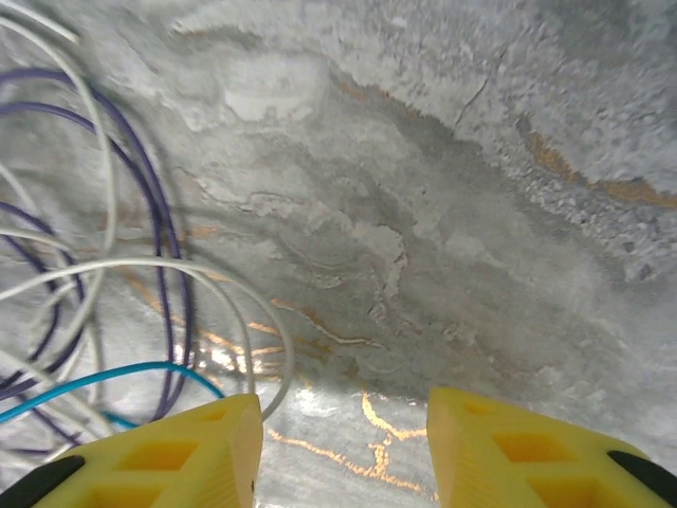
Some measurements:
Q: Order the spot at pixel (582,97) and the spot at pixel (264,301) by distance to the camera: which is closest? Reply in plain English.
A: The nearer one is the spot at pixel (582,97).
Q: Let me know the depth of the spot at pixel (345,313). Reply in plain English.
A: Around 0.102 meters.
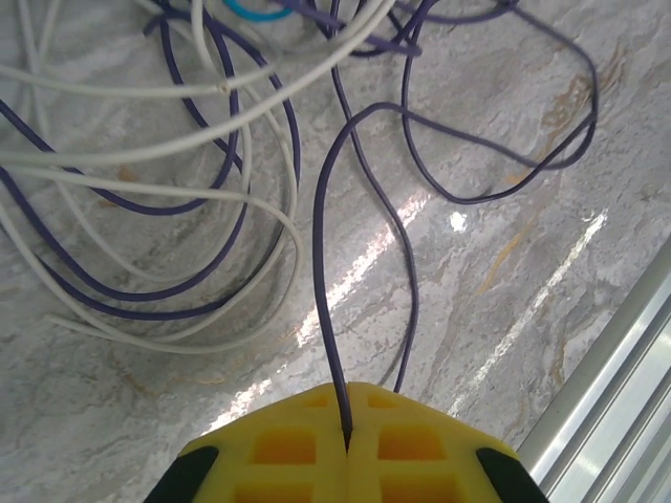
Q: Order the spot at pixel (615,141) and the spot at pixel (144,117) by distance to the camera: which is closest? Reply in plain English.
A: The nearer one is the spot at pixel (144,117).
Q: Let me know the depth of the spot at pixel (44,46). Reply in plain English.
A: Around 0.093 meters.
